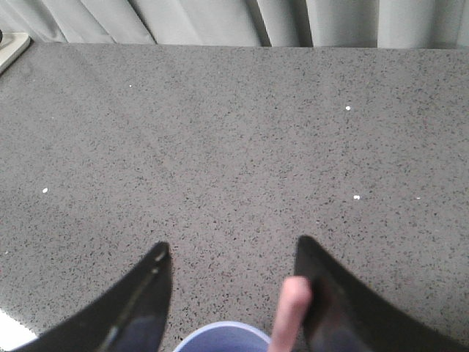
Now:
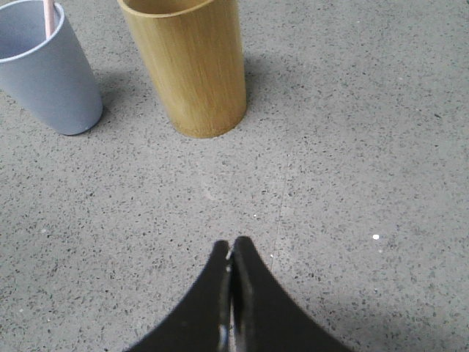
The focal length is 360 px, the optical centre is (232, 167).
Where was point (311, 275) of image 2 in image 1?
out of view
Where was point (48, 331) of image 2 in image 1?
out of view
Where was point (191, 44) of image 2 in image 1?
out of view
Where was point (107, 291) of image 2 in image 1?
out of view
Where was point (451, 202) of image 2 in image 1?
out of view
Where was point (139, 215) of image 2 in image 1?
out of view
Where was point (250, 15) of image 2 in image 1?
out of view
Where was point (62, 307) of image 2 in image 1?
out of view
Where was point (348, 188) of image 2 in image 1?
out of view
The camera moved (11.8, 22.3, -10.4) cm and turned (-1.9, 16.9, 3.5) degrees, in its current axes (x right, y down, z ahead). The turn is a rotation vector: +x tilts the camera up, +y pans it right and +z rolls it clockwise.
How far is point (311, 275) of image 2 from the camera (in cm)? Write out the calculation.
Match in image 1: out of view, so can't triangulate
Depth ≈ 25.9 cm
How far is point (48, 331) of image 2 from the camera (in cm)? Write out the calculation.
Match in image 1: out of view, so can't triangulate
Depth ≈ 25.8 cm
